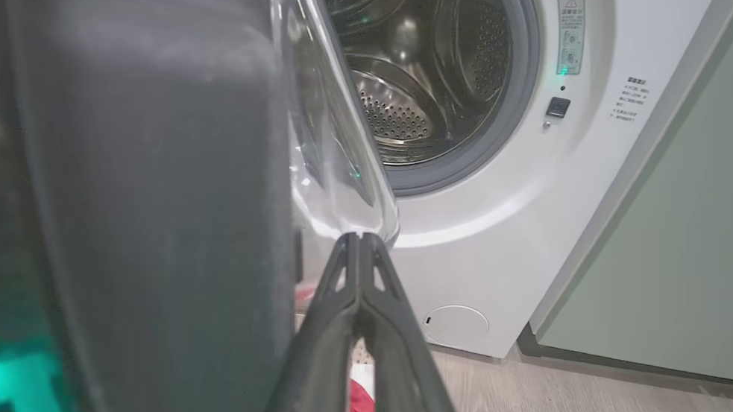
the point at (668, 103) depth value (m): 0.401
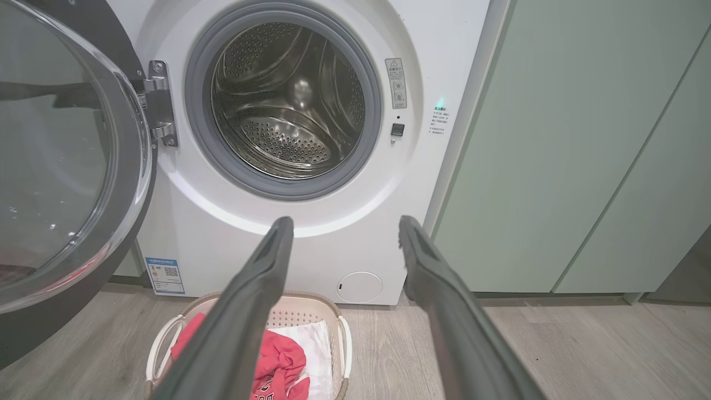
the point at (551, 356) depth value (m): 0.677
